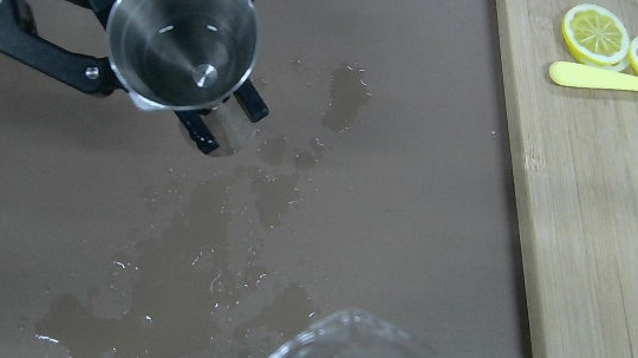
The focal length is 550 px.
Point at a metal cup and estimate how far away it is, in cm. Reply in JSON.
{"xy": [181, 26], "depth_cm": 20.3}
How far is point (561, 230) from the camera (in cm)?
39.8
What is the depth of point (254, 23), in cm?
18.2
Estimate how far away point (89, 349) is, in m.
0.34
